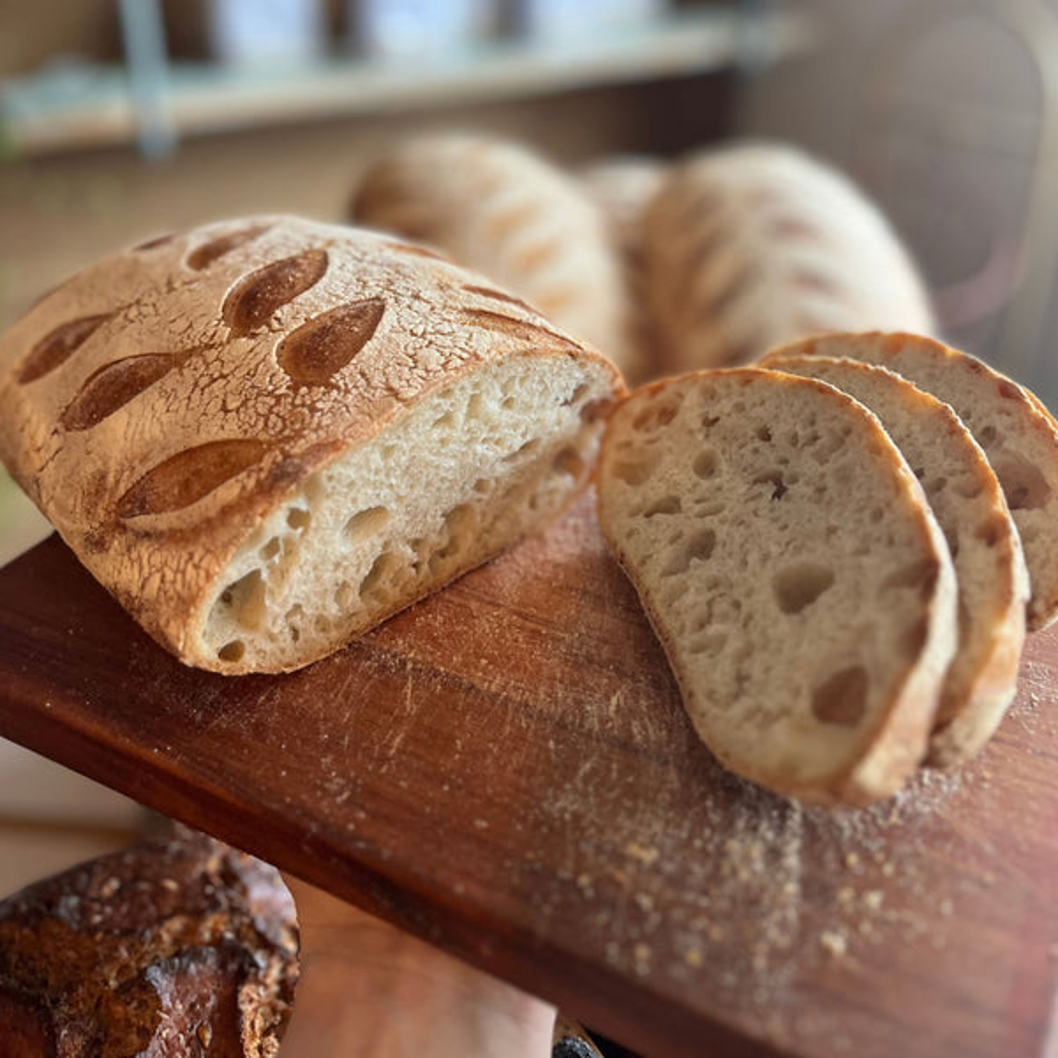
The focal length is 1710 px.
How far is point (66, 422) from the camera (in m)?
0.541
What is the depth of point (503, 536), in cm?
55.6
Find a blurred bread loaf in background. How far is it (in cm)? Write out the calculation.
Pixel: (769, 256)
Endpoints: (646, 249), (914, 267)
Apparent size = √((914 − 646)² + (267 − 249)²) = 269 px
Real size ≈ 12.2 cm
Distance = focal length × real size / apparent size = 1710 × 12.2 / 269 = 77.6 cm
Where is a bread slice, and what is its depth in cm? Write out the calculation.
Pixel: (783, 577)
Endpoints: (688, 376), (889, 792)
Apparent size = √((889 − 688)² + (792 − 376)²) = 462 px
Real size ≈ 13.4 cm
Distance = focal length × real size / apparent size = 1710 × 13.4 / 462 = 49.6 cm
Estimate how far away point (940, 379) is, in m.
0.530
